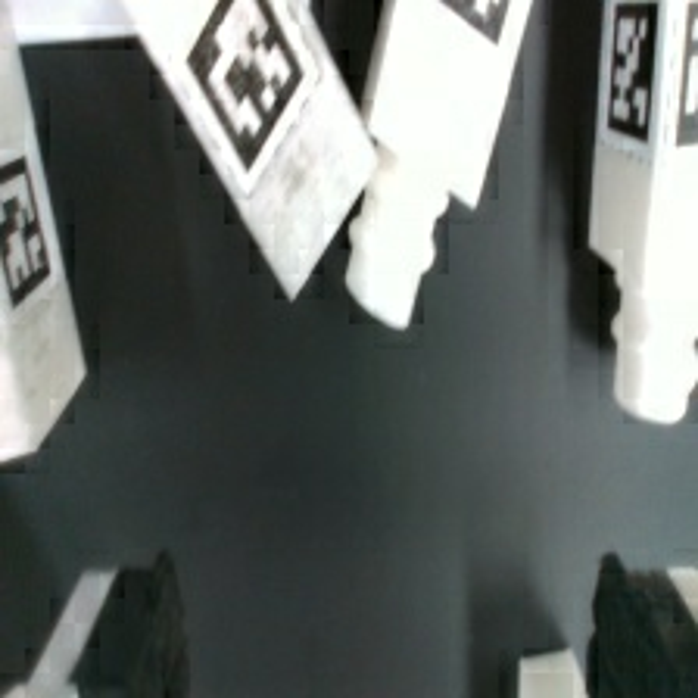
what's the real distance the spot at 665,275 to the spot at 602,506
about 0.066 metres
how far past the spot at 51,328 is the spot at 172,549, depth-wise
about 0.031 metres
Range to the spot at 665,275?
about 0.138 metres
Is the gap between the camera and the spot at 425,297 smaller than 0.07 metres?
no
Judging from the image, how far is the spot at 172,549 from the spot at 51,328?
about 0.059 metres
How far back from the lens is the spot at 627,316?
about 0.148 metres
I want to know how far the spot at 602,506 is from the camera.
about 0.185 metres
